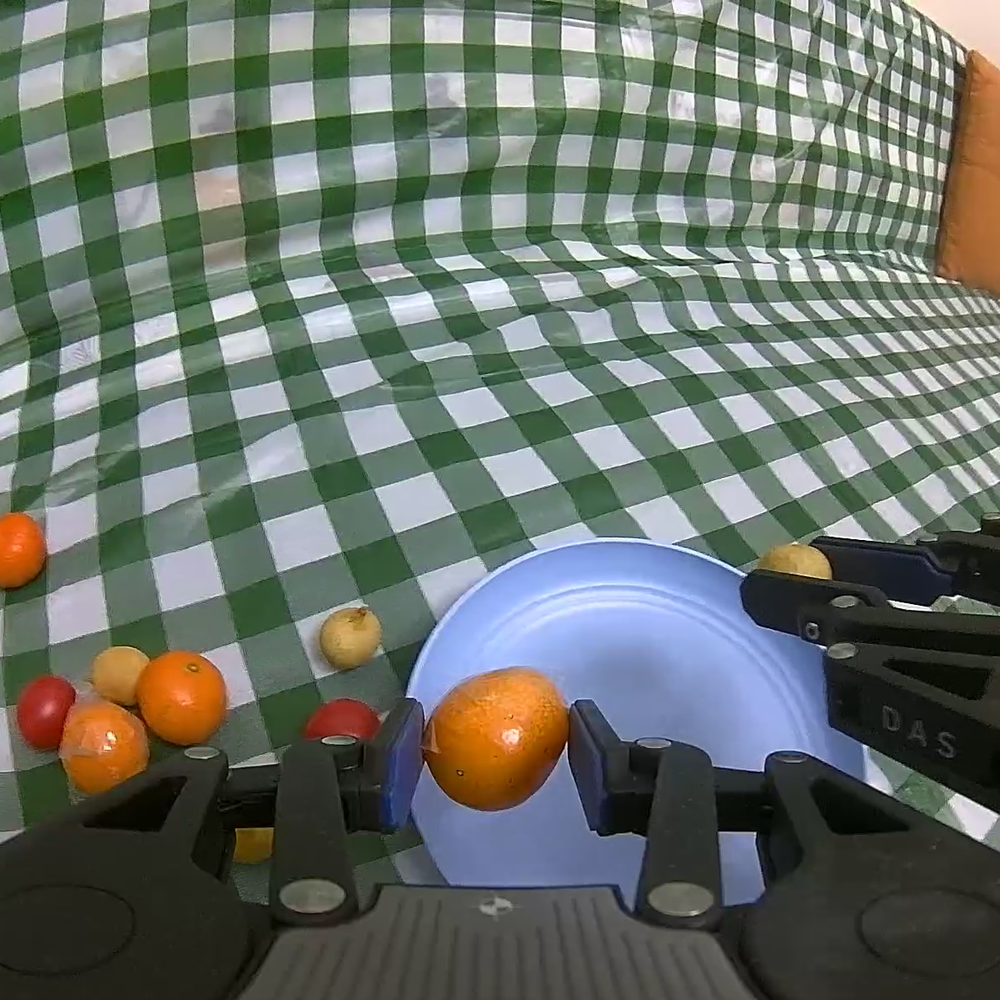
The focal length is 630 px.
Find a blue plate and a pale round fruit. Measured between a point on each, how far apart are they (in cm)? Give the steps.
Blue plate: pixel (644, 641), depth ~ 28.7 cm
Pale round fruit: pixel (350, 639), depth ~ 25.7 cm
Difference across the image ~ 13.1 cm
Depth difference = 28.7 - 25.7 = 3.0 cm
Total distance = sqrt(difference across the image**2 + depth difference**2) = sqrt(13.1**2 + 3.0**2) = 13.4 cm
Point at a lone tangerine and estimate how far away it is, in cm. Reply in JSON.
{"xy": [13, 550], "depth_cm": 24.5}
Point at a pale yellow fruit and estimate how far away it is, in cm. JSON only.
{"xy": [120, 675], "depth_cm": 22.6}
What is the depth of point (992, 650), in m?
0.108
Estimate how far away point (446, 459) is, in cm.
34.6
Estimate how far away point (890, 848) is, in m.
0.061
